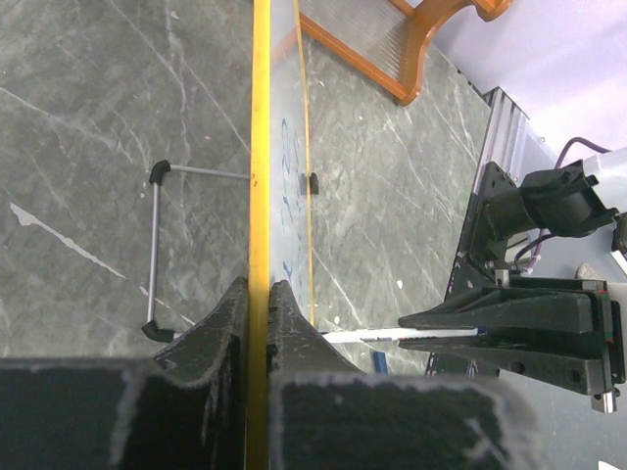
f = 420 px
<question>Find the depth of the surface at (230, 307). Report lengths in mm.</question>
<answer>It's about 110 millimeters away.</answer>
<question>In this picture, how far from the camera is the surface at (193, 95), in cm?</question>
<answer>I'd say 41.3 centimeters.</answer>
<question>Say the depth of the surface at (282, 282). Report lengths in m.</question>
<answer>Maybe 0.138 meters.</answer>
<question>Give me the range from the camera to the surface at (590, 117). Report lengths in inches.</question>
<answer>That's 30.8 inches.</answer>
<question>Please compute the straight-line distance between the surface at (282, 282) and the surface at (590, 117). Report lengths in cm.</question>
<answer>approx 84.6 centimeters</answer>
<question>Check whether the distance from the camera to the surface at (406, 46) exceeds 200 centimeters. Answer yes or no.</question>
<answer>No</answer>
